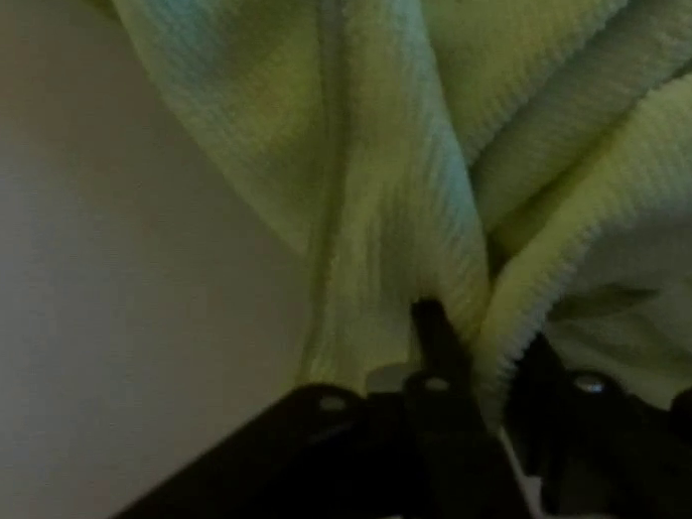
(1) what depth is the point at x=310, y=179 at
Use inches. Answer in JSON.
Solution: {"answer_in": 6.1}
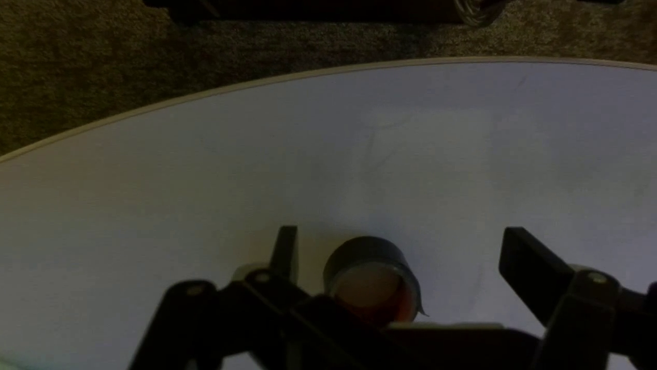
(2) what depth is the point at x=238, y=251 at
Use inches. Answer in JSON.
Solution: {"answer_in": 8.0}
